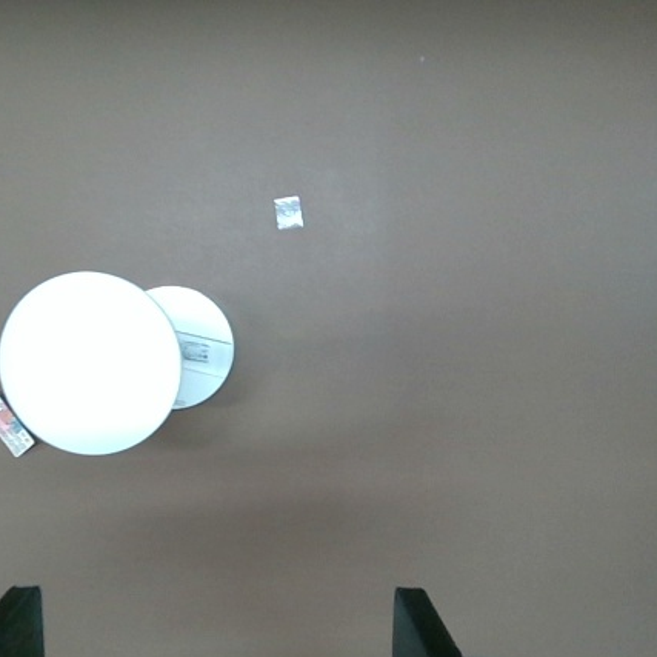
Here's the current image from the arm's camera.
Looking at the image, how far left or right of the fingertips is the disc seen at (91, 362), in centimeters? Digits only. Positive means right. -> -9.6
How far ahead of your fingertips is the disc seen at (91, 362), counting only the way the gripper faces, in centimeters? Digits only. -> 22.1
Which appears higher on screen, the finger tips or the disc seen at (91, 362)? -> the disc seen at (91, 362)
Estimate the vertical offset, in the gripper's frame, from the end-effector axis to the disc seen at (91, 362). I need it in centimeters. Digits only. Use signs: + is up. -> +5.2
